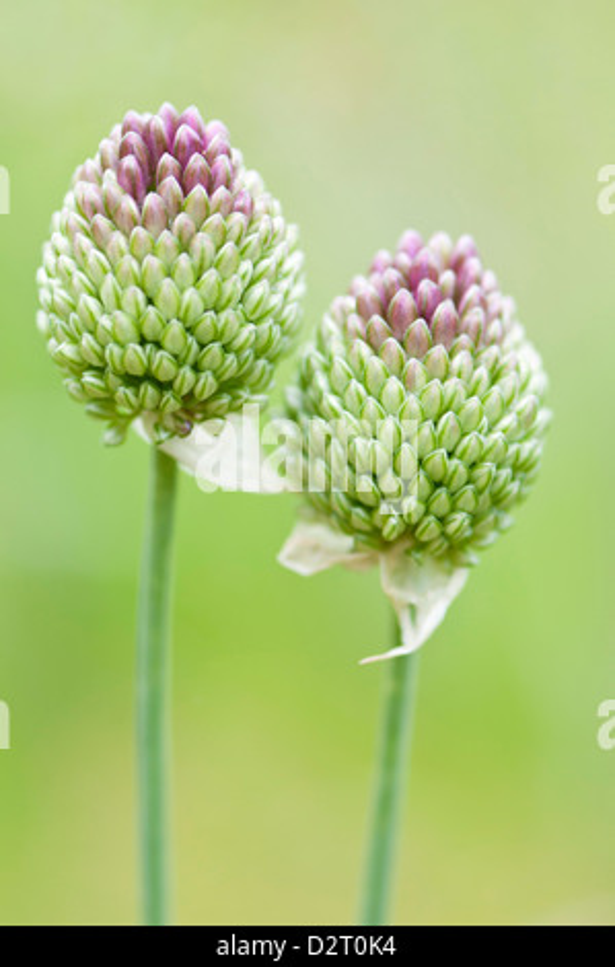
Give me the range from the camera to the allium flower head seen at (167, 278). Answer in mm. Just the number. 195
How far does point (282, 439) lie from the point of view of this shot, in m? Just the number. 0.210
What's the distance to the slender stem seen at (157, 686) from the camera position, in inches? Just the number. 7.9
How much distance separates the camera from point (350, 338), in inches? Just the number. 8.0
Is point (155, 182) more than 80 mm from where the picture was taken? Yes
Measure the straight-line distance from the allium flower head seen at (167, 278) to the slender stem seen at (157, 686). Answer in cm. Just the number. 4.0
